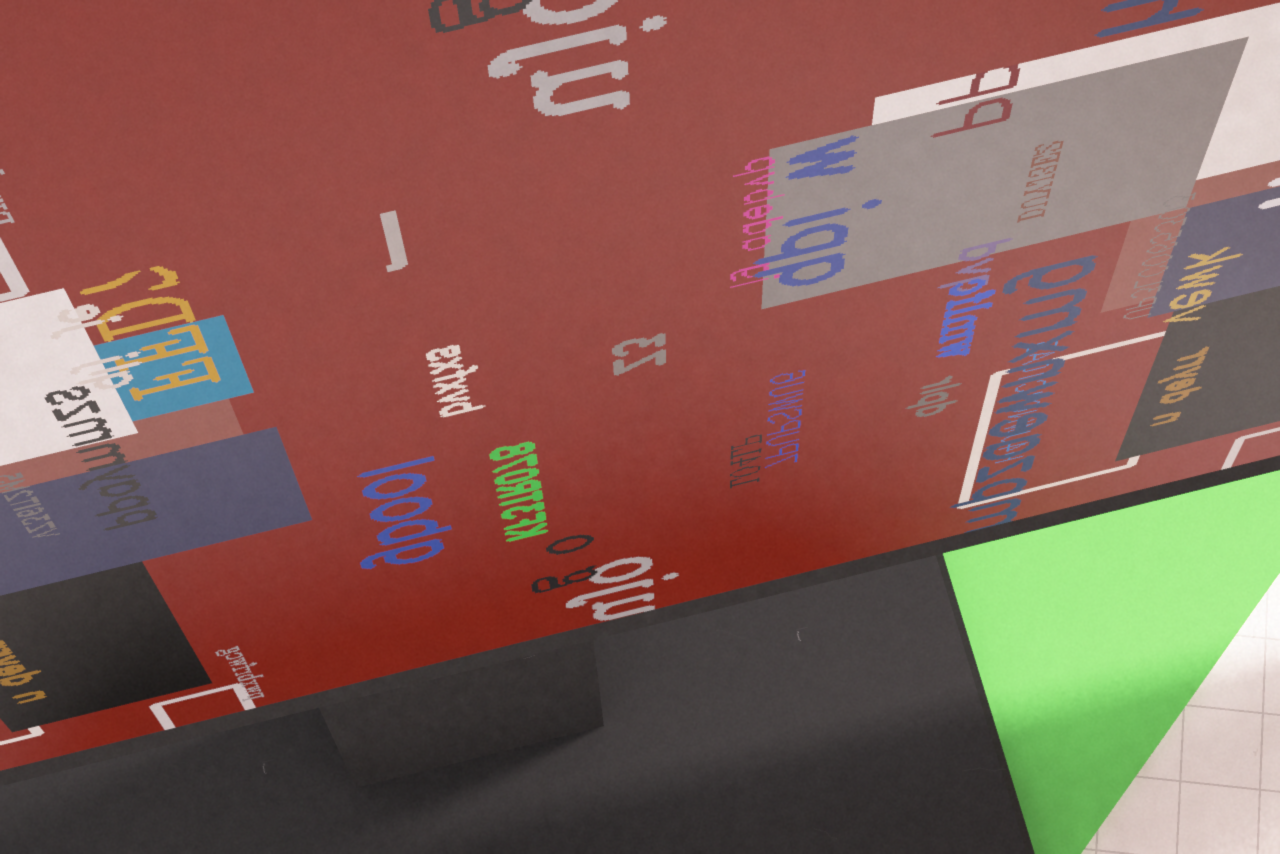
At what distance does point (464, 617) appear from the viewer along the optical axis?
49.2 centimetres

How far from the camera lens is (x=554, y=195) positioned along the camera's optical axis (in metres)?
0.349

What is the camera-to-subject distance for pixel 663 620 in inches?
20.66

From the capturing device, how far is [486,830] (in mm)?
610

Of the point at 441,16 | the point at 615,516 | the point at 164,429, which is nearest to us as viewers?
the point at 441,16

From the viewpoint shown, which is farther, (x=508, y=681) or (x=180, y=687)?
(x=508, y=681)

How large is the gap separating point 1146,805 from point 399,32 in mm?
367

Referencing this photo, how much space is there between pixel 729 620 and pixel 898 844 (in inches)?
2.42

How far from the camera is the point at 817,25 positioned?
0.325 metres

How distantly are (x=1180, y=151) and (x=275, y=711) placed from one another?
0.212m

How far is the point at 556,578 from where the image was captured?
1.592ft

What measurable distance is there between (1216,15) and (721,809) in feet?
0.979

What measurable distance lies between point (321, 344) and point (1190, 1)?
0.390 feet

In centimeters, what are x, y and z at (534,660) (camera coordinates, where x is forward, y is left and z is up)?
(56.1, 2.1, -4.6)

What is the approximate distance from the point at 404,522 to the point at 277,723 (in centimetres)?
19.0

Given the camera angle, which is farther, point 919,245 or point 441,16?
point 919,245

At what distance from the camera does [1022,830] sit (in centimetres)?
60.9

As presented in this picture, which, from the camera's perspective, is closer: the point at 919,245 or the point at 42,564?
the point at 919,245

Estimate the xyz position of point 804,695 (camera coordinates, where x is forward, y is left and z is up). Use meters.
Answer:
(0.620, -0.036, -0.058)

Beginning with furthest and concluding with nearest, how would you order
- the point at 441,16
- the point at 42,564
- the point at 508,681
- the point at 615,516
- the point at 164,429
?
the point at 508,681 → the point at 615,516 → the point at 42,564 → the point at 164,429 → the point at 441,16

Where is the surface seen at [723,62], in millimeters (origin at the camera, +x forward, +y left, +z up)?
(328, -10, 42)

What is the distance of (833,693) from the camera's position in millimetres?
620

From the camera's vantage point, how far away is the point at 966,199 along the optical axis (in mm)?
381
